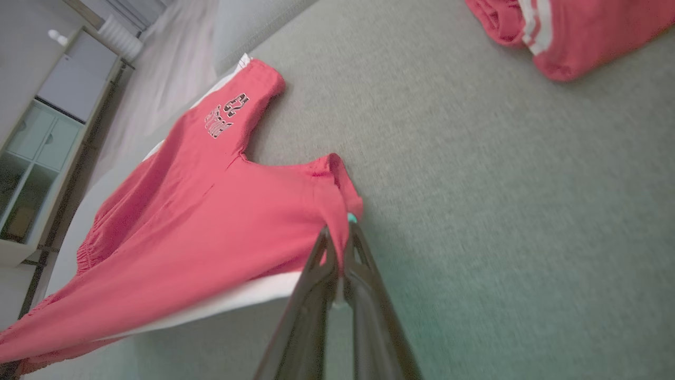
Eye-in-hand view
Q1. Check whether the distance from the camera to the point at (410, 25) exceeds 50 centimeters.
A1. no

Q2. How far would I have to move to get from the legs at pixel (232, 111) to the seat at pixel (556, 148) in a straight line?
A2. 29.8 centimeters

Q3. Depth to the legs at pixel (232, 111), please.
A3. 29.5 centimeters

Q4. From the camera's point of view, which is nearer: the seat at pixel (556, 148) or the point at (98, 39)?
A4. the seat at pixel (556, 148)

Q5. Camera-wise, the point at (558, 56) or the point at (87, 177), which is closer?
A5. the point at (558, 56)

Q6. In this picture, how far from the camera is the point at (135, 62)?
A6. 256.7 centimeters

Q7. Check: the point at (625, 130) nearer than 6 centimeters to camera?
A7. no

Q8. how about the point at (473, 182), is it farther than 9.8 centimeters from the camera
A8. yes

